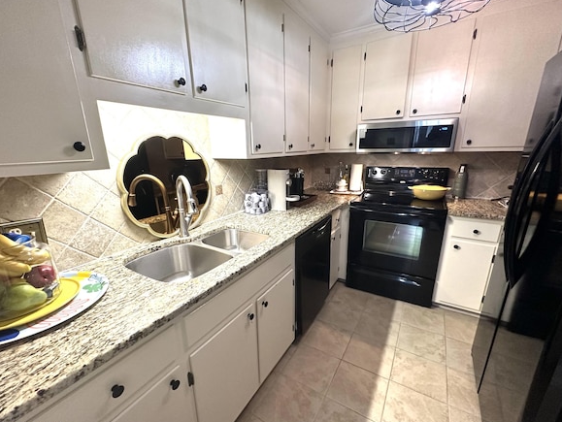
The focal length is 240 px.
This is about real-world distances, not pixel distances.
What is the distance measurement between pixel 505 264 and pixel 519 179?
1.33ft

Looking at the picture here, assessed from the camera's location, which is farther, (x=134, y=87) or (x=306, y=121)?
(x=306, y=121)

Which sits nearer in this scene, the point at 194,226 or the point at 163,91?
the point at 163,91

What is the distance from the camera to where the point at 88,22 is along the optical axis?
0.78 meters

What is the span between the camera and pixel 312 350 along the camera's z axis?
1780 millimetres

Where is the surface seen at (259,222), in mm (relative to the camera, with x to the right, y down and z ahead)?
(-157, 88, 1734)

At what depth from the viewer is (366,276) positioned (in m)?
2.43

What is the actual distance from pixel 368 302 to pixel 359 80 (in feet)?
7.17

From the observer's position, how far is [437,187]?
7.51ft

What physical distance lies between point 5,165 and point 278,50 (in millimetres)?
1665

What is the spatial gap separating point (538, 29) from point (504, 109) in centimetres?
52

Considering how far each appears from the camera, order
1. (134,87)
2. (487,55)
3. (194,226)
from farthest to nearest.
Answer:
(487,55) > (194,226) > (134,87)

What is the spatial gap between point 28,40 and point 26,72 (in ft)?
0.28

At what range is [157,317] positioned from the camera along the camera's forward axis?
736mm

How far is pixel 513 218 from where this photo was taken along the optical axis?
1133 millimetres

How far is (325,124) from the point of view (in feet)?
8.83

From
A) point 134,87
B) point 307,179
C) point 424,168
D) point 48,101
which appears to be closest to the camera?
point 48,101

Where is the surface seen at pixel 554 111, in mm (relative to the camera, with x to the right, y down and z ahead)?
(1177, -427, 1080)

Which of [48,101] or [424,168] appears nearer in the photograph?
[48,101]

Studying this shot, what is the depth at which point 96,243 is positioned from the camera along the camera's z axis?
3.73 feet

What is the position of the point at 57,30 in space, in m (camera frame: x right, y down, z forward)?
(-0.66, -0.53, 0.72)

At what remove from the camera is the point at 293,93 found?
202 centimetres

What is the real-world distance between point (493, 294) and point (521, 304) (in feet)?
1.48
